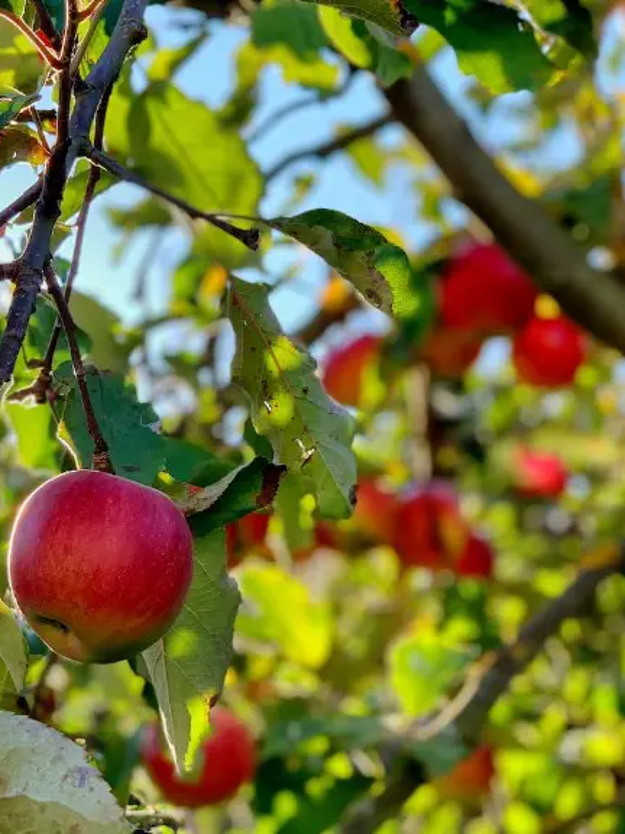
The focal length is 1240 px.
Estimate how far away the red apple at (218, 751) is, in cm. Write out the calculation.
Edges: (148, 774), (255, 741)
Actual size: about 18.2 cm
Apparent size = sqrt((255 - 148)^2 + (774 - 741)^2) = 112 px
Depth = focal length * actual size / apparent size = 1240 * 18.2 / 112 = 201.5 cm
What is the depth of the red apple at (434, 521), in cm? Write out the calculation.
Edges: (432, 483), (432, 570)
Actual size: about 19.5 cm
Apparent size = 570 - 483 = 87 px
Depth = focal length * actual size / apparent size = 1240 * 19.5 / 87 = 277.9 cm
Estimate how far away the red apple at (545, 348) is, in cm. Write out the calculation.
Edges: (512, 352), (586, 352)
Actual size: about 17.4 cm
Apparent size = 586 - 512 = 74 px
Depth = focal length * actual size / apparent size = 1240 * 17.4 / 74 = 291.6 cm
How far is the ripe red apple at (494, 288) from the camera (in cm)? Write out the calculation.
Edges: (439, 288), (537, 288)
Actual size: about 21.0 cm
Apparent size = 537 - 439 = 98 px
Depth = focal length * actual size / apparent size = 1240 * 21.0 / 98 = 265.7 cm
